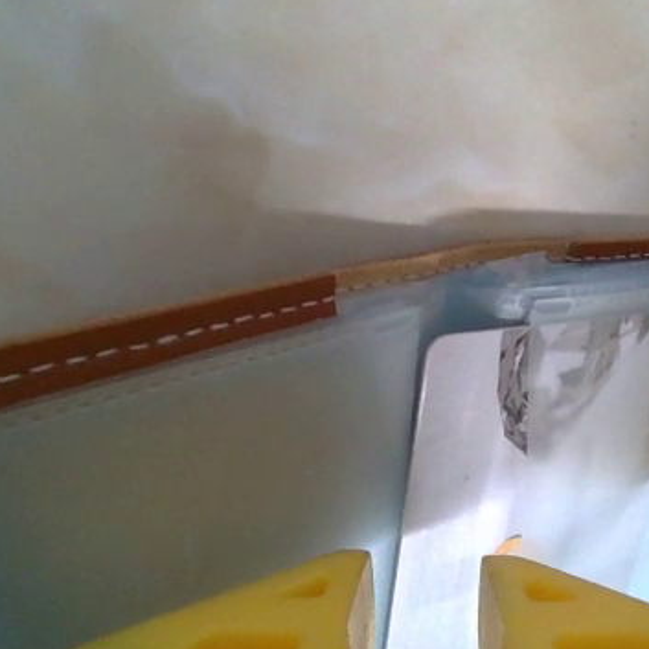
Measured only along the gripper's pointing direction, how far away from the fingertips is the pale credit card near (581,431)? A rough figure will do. Approx. 3cm.
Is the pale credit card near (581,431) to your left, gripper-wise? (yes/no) No.
